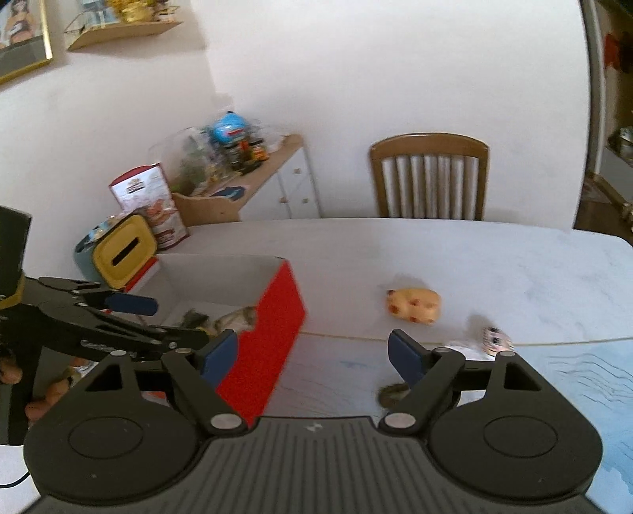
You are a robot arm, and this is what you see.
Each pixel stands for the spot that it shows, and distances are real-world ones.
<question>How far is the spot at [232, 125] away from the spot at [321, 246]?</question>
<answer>81.7 cm.</answer>
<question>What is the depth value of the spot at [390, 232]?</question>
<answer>56.6 cm.</answer>
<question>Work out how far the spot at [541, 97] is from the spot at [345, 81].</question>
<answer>79.6 cm.</answer>
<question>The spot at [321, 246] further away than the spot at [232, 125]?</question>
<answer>No.</answer>
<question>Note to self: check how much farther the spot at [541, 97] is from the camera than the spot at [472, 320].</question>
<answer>38.2 cm.</answer>
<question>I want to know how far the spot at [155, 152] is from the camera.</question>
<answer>76.8 cm.</answer>
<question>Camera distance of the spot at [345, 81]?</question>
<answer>98.5 cm.</answer>
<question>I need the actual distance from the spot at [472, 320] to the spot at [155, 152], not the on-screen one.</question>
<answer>91.4 cm.</answer>
